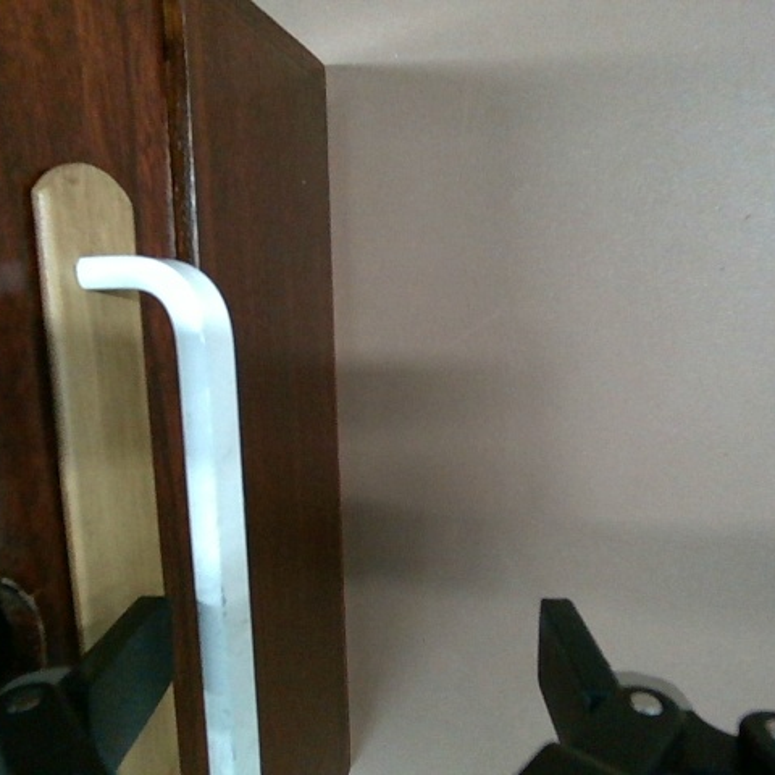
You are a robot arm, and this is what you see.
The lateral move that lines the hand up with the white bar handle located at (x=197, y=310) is 1.3 in left.
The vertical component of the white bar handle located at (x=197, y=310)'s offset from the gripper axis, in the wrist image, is 3.2 in up.
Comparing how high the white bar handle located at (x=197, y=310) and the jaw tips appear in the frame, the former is higher.
